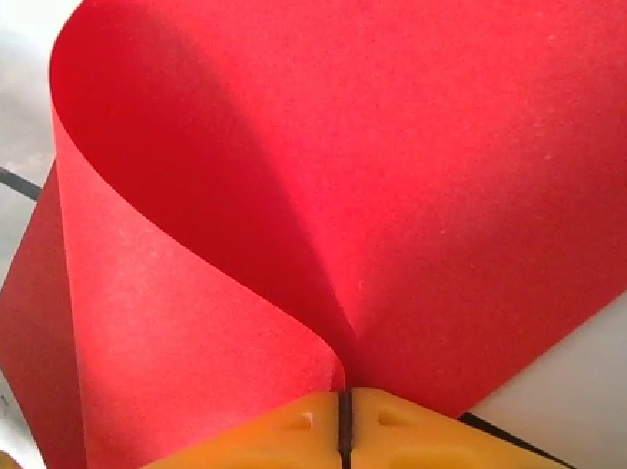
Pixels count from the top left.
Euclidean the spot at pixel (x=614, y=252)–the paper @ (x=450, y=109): 27mm
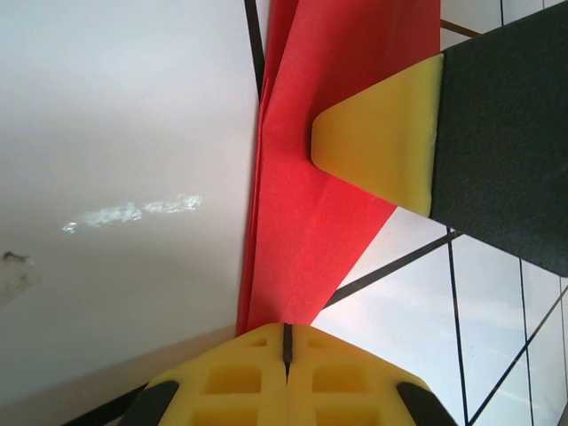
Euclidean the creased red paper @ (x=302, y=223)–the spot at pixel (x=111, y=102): 58mm
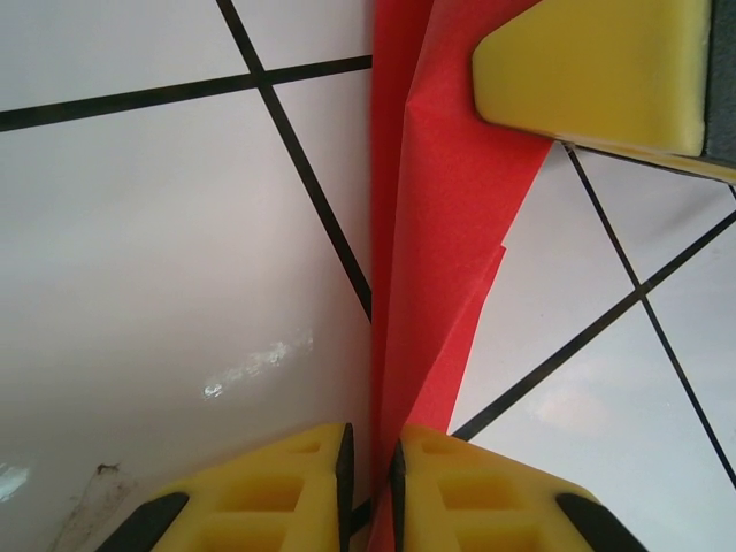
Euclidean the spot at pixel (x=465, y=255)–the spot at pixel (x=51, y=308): 76mm
